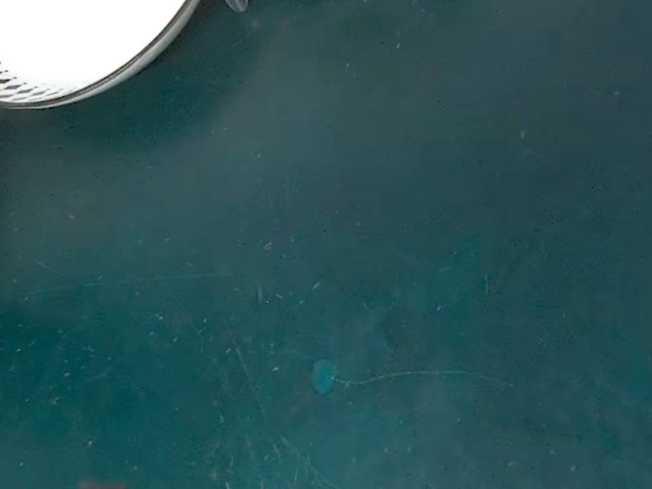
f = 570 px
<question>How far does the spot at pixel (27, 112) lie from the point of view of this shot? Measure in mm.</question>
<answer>Approx. 413 millimeters.</answer>
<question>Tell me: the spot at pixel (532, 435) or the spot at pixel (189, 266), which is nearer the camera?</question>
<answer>The spot at pixel (532, 435).</answer>
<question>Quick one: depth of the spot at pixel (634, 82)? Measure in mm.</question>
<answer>Approx. 283 millimeters.</answer>
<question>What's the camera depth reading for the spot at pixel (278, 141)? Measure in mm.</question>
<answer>Approx. 342 millimeters.</answer>
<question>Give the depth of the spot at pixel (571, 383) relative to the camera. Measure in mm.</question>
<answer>Approx. 258 millimeters.</answer>
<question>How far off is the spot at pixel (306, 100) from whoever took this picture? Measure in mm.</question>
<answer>Approx. 343 millimeters.</answer>
